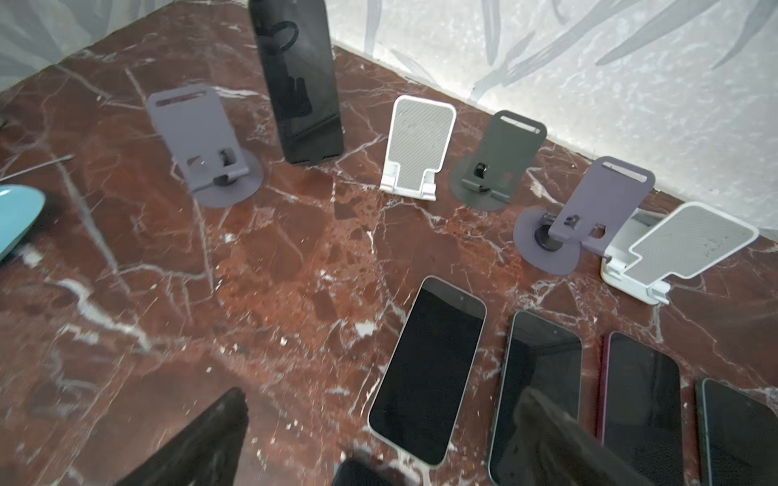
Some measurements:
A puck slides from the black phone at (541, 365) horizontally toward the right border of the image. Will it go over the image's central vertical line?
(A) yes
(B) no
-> B
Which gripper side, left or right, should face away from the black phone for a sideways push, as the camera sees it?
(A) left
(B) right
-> A
